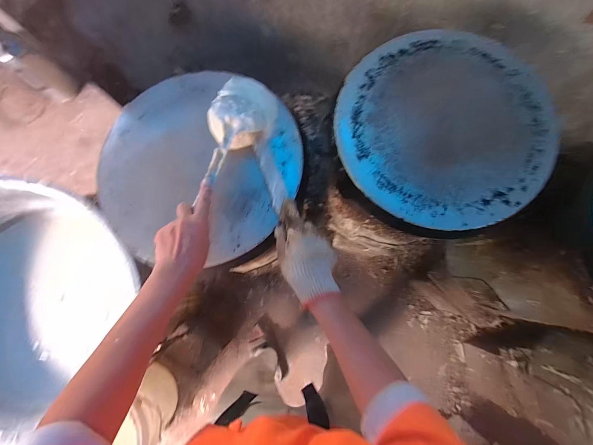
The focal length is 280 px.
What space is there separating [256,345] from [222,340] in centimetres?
15.8

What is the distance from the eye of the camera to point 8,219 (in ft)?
2.414

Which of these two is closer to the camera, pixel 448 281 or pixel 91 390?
pixel 91 390

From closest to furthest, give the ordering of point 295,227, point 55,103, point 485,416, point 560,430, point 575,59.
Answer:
point 295,227, point 575,59, point 560,430, point 485,416, point 55,103

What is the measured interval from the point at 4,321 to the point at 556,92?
1554 millimetres

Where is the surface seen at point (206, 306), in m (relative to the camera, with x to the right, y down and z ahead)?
(-0.400, 0.371, 1.258)

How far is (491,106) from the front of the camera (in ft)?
1.598

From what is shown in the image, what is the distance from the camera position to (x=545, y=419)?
32.68 inches

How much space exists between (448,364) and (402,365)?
7.33 inches

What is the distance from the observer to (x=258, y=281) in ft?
4.277

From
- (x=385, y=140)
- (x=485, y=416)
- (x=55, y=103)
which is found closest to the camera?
(x=385, y=140)

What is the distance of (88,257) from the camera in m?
0.721

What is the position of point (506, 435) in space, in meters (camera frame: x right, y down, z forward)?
(0.756, 0.767, 1.021)

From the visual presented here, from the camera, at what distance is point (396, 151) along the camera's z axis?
1.594 ft

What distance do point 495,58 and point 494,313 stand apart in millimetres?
701

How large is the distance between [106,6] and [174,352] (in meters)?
1.002

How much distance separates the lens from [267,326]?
125.5 centimetres

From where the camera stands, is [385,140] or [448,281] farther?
[448,281]

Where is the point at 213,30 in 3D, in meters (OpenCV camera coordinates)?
(-0.263, -0.612, 0.904)

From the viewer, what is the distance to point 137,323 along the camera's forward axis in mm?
337

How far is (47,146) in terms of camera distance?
1.454 metres

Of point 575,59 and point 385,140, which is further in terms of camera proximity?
point 575,59

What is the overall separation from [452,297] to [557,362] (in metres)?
0.304
